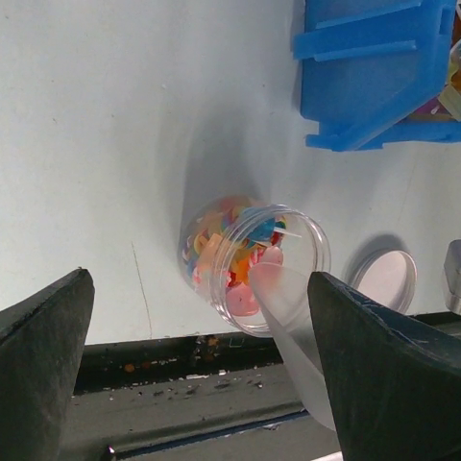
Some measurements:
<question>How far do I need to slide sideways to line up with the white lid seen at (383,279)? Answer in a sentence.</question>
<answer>Seen from the wrist camera, the white lid seen at (383,279) is offset from the fingertips by 177 mm right.</answer>
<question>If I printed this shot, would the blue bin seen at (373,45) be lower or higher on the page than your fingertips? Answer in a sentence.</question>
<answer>The blue bin seen at (373,45) is higher in the shot.</answer>
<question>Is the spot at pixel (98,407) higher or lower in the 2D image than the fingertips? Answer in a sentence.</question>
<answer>The spot at pixel (98,407) is lower in the 2D image.</answer>
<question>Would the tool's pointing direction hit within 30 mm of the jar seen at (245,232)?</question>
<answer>Nope</answer>
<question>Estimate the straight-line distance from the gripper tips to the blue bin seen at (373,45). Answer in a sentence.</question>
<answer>The blue bin lies roughly 167 mm from the fingertips.</answer>
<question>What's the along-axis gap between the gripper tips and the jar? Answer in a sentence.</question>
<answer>Measured along the approach axis, the fingertips are short of the jar by 71 mm.</answer>
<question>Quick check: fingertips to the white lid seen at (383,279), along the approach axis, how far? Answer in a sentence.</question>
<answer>Counting only the direction the gripper points, the white lid seen at (383,279) is ahead of the jaw tips by 136 mm.</answer>
